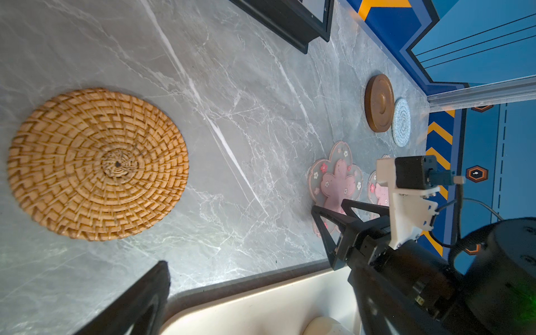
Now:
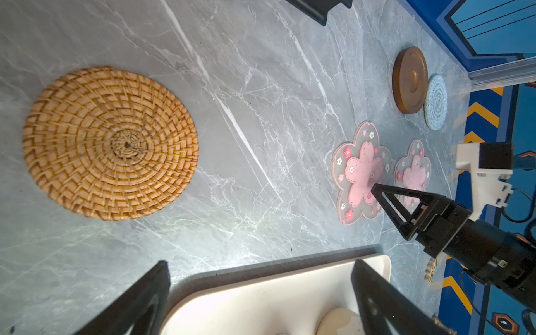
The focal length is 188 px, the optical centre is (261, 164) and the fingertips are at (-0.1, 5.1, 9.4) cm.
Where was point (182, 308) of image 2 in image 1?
[169, 327]
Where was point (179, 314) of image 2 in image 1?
[165, 334]
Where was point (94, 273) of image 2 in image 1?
[77, 297]
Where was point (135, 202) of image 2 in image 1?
[123, 221]
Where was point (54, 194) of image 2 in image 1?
[38, 216]
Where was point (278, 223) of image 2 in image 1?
[264, 236]
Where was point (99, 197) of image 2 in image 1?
[87, 217]
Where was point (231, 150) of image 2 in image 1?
[220, 168]
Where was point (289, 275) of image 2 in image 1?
[273, 287]
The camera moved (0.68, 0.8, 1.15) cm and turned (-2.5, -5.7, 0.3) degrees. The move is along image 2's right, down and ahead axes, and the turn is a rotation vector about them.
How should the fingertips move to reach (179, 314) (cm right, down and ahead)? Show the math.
Match in image 1: (165, 334)
Lens distortion: small
With the camera's turn undone = (165, 334) rotated by (2.5, 5.7, -0.3) degrees = (191, 313)
Parallax in x = 191 - 179 = 12 px
Pixels from centre = 191 - 261 = -70 px
Depth = (focal length * move right - pixels from centre * move ahead) / parallax = (188 * 0.68 - (-70) * 1.15) / 12 = (127.84 - (-80.5)) / 12 = 208.34 / 12 = 17.4 cm
Right of the camera ~ -7.5 cm
Down from the camera ~ 13.1 cm
From the fingertips = (right, down, depth) - fingertips = (-7.5, 13.1, 17.4) - (-0.1, 5.1, 9.4) = (-7.4, 8.0, 8.0) cm
Between the fingers? no
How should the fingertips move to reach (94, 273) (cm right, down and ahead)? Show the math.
Match in image 1: (77, 297)
Lens distortion: small
With the camera's turn undone = (77, 297) rotated by (2.5, 5.7, -0.3) degrees = (115, 276)
Parallax in x = 115 - 94 = 21 px
Pixels from centre = 115 - 261 = -146 px
Depth = (focal length * move right - pixels from centre * move ahead) / parallax = (188 * 0.68 - (-146) * 1.15) / 21 = (127.84 - (-167.9)) / 21 = 295.74 / 21 = 14.1 cm
Right of the camera ~ -12.5 cm
Down from the camera ~ 7.7 cm
From the fingertips = (right, down, depth) - fingertips = (-12.5, 7.7, 14.1) - (-0.1, 5.1, 9.4) = (-12.4, 2.6, 4.7) cm
Between the fingers? no
